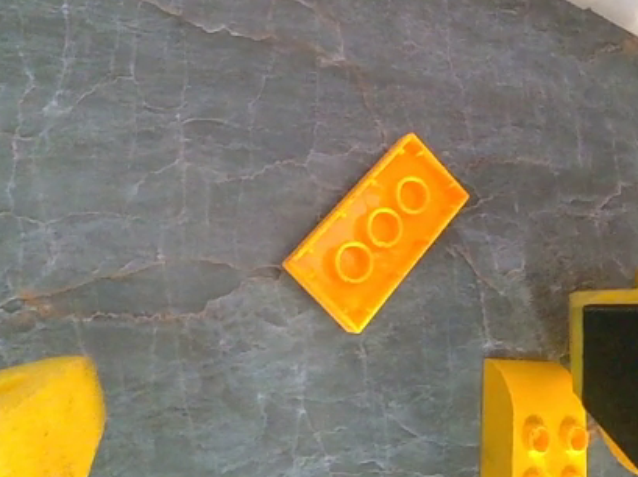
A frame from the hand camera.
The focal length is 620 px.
**What offset, measured in the gripper's frame, separates the fingertips from the yellow four-stud lego at 535,446?**
Right by 4.6 cm, down by 10.2 cm, forward by 7.2 cm.

**Hey, is the hand aimed at the flat orange lego at 376,233 to within about 2.2 cm? Return a boolean.**
False

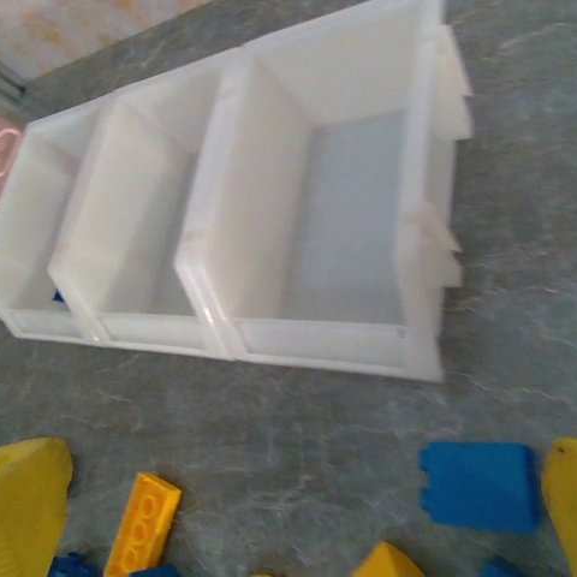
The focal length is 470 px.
**What offset, measured in the gripper's frame, separates the fingertips from the blue lego at 481,485?**
Right by 6.8 cm, down by 7.9 cm, forward by 6.2 cm.

**Hey, is the hand aimed at the containers at 219,180 to within about 3 cm? Return a boolean.**
False

